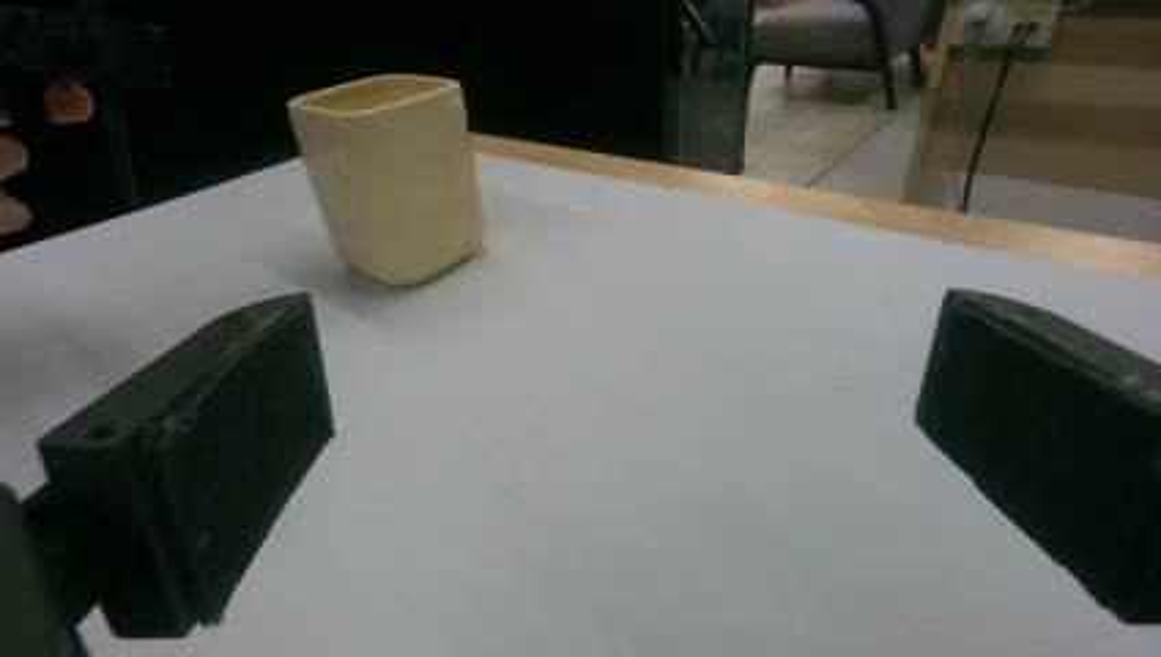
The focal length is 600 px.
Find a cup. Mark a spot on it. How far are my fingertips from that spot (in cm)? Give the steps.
Where the fingertips would meet: pixel (626, 363), depth ≈ 11.2 cm
Cup: pixel (381, 127), depth ≈ 31.8 cm
Ahead = object depth - fingertip depth = 31.8 - 11.2 = 20.6 cm
Right of the fingertips ≈ -11.5 cm
Down from the fingertips ≈ -11.4 cm
Total distance = √(ahead² + right² + down²) = √(20.6² + (-11.5)² + (-11.4)²) = 26.2 cm
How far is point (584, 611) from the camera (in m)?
0.19
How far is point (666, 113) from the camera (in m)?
1.61
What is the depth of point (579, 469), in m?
0.24
